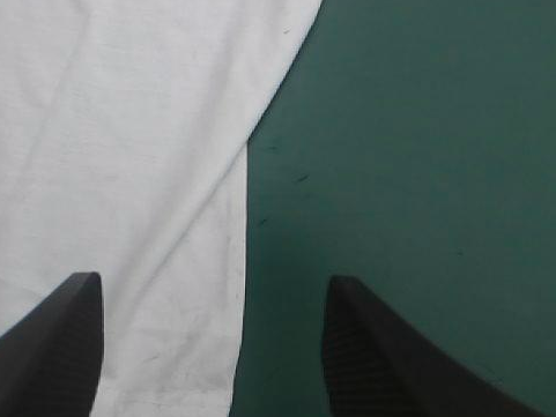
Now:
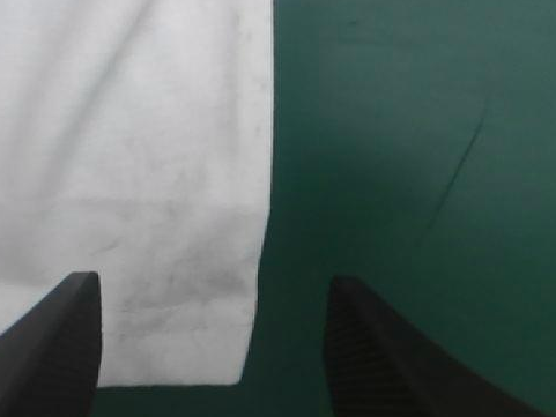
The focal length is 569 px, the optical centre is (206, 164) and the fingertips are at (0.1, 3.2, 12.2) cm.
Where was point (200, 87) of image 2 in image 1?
[209, 272]
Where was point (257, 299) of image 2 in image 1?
[232, 393]
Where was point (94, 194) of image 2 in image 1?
[149, 326]
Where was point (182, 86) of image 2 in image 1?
[200, 270]
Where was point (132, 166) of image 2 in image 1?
[171, 312]
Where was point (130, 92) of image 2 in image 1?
[173, 272]
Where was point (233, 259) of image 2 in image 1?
[221, 367]
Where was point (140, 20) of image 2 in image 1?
[182, 237]
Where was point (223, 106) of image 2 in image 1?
[220, 283]
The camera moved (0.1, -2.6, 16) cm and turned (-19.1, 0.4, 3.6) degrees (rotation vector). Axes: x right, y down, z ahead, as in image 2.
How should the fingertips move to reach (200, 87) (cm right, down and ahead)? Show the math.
Match in image 1: (209, 272)
Lens distortion: small
Corrected for the turn = (209, 272) rotated by (19.1, -0.4, -3.6) degrees = (206, 80)
Disparity in y = 80 - 87 = -7 px, too small to triangulate
Estimated depth ≈ 15.5 cm
Right of the camera = (x - centre x) × depth / focal length = (200 - 206) × 15.5 / 569 = -0.2 cm
Down from the camera = (y - centre y) × depth / focal length = (87 - 164) × 15.5 / 569 = -2.1 cm
From the fingertips = (right, down, depth) - fingertips = (-0.2, -2.1, 15.5) - (0.1, 3.2, 12.2) = (-0.3, -5.3, 3.3) cm
Would closing now pinch that exact spot? no
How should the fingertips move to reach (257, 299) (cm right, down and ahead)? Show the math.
Match in image 1: (232, 393)
Lens distortion: small
Corrected for the turn = (232, 393) rotated by (19.1, -0.4, -3.6) degrees = (234, 190)
Disparity in y = 190 - 299 = -109 px
Pixels from centre = 190 - 164 = 26 px
Depth = (focal length × move down - pixels from centre × move ahead) / disparity = (569 × (-2.6) - 26 × 16) / (-109) = (-1479.4 - 416) / (-109) = -1895.4 / (-109) = 17.4 cm
Right of the camera = (x - centre x) × depth / focal length = (257 - 206) × 17.4 / 569 = 1.6 cm
Down from the camera = (y - centre y) × depth / focal length = (299 - 164) × 17.4 / 569 = 4.1 cm
From the fingertips = (right, down, depth) - fingertips = (1.6, 4.1, 17.4) - (0.1, 3.2, 12.2) = (1.5, 0.9, 5.2) cm
Would closing now pinch that exact spot? no
